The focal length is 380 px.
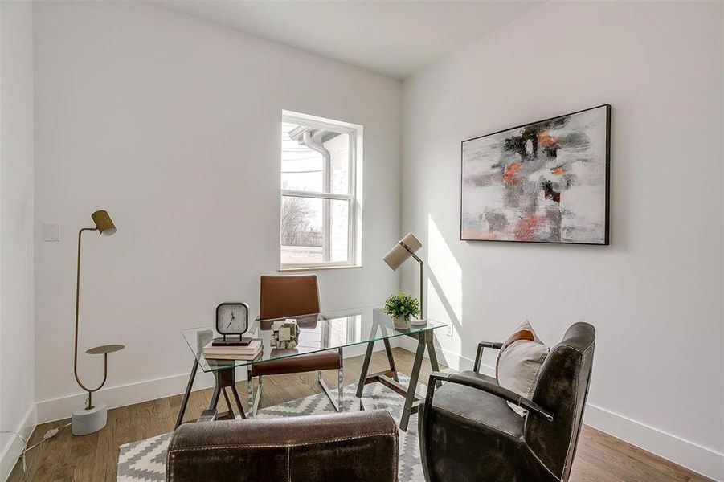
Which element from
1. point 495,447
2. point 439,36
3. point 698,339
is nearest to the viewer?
point 495,447

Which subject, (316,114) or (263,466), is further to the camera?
(316,114)

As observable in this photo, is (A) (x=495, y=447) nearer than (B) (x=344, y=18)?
Yes

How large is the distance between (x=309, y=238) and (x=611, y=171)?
2.50 metres

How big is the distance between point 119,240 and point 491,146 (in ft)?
9.47

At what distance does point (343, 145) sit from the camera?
155 inches

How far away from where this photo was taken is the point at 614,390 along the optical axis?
238cm

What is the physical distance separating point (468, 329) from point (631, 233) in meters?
1.51

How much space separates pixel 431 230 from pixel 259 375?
2.14 meters

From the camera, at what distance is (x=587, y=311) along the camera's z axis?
2.51m

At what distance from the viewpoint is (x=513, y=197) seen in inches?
114

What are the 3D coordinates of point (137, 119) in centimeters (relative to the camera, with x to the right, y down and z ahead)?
(-161, -87, 274)

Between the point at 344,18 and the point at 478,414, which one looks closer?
the point at 478,414

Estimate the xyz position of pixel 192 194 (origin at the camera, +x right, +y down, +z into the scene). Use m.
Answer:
(-1.31, -0.36, 2.96)

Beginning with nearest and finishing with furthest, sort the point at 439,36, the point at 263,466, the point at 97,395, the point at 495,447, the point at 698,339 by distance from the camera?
the point at 263,466 → the point at 495,447 → the point at 698,339 → the point at 97,395 → the point at 439,36

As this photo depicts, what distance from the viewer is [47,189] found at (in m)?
2.46

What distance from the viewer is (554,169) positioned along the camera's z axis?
8.60 ft

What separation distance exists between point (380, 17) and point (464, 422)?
2.80 meters

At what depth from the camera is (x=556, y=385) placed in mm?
1409

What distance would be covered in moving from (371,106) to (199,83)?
1655 millimetres

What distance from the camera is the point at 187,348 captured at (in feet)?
9.71

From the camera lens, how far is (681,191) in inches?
82.4

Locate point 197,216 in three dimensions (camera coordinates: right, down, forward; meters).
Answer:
(-1.29, -0.19, 2.98)
